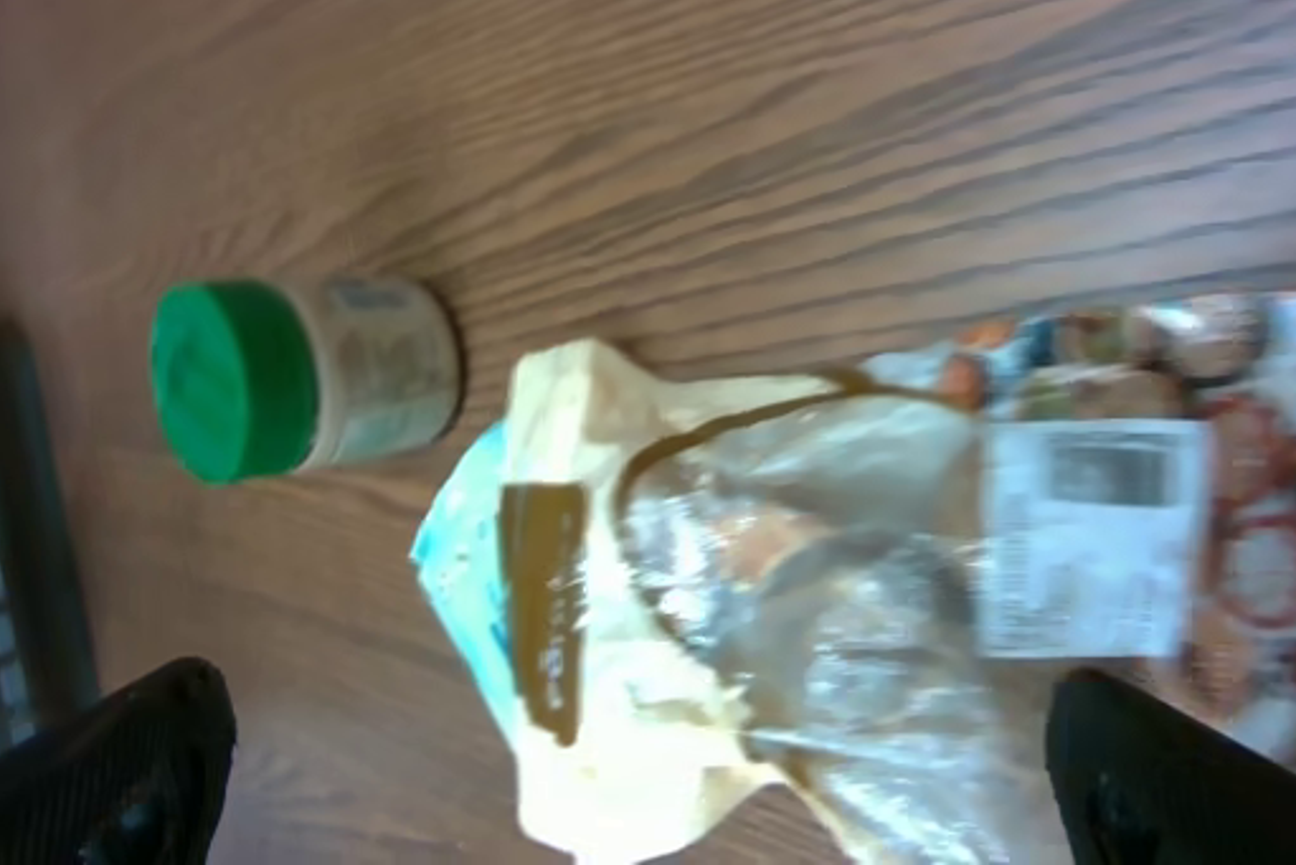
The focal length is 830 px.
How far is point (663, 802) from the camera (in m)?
0.24
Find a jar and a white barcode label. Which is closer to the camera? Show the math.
Jar: at (305, 371), depth: about 25.6 cm
White barcode label: at (1096, 483), depth: about 17.5 cm
Compare the depths: 17.5 < 25.6
Closer to the camera: white barcode label
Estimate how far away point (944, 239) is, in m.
0.20
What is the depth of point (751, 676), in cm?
21.0
